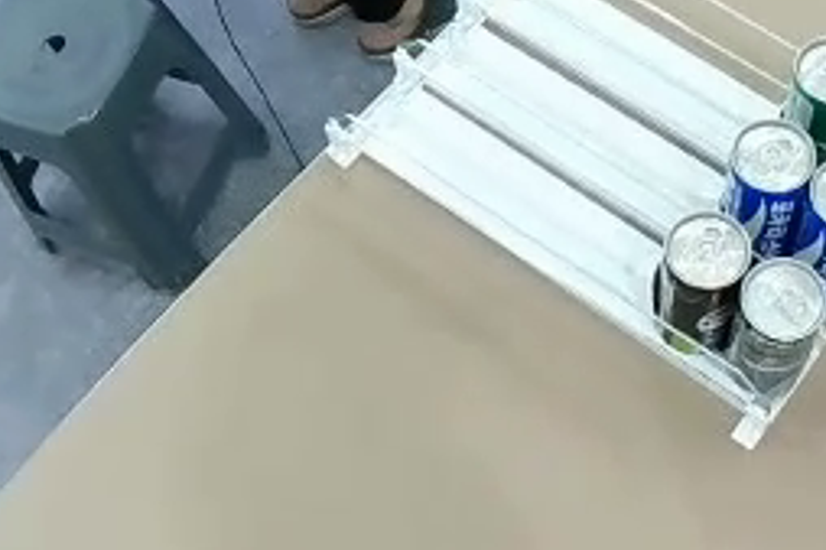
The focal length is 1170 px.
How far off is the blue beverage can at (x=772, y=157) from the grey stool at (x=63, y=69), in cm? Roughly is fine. It comes to 114 cm.
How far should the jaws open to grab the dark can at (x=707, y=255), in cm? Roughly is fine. Around 5 cm across.
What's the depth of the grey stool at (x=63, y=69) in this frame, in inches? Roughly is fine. Approximately 58 in.
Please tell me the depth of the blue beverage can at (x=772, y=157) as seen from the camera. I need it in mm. The camera is 694 mm from the blue beverage can at (x=772, y=157).
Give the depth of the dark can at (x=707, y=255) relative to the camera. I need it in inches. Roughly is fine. Roughly 27 in from the viewpoint.
